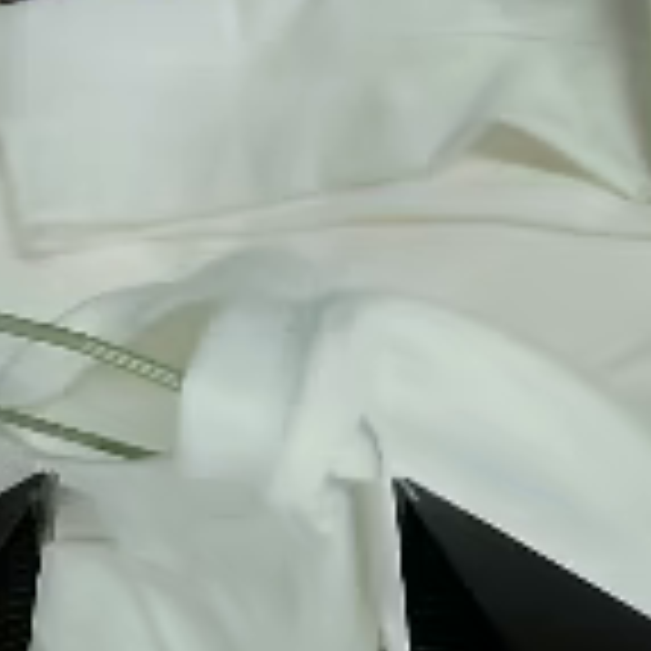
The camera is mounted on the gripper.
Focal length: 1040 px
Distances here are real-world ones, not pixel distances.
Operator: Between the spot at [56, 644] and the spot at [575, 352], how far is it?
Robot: around 25.7cm
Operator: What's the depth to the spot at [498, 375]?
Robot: around 35.7cm
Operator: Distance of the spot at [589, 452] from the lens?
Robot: around 38.8cm
